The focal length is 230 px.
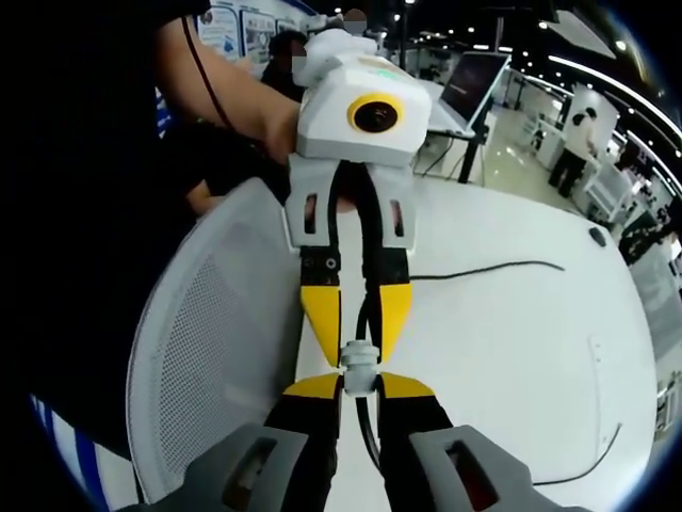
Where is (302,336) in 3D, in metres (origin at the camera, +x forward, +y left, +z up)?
(0.292, 0.066, -0.098)

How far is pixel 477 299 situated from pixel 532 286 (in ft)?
0.490

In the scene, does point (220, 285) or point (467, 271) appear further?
point (467, 271)

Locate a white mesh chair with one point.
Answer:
(214,353)

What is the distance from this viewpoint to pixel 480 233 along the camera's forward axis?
416 mm

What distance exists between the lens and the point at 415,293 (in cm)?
33.3

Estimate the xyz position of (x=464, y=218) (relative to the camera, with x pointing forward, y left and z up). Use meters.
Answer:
(0.443, -0.248, 0.102)

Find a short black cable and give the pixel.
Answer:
(368, 432)

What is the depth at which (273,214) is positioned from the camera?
1.010 feet

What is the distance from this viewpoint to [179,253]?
0.626ft

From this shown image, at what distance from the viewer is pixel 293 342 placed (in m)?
0.304

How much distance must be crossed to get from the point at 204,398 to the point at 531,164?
13.702 ft

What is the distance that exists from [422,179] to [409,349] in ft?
1.391

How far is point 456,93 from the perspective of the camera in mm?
458

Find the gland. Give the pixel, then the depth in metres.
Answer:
[359, 364], 0.112 metres

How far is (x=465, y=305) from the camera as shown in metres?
0.318

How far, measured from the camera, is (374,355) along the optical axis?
114 mm

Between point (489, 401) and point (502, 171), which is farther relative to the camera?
point (502, 171)

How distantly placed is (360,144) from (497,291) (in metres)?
0.349

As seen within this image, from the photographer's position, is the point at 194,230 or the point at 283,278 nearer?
the point at 194,230
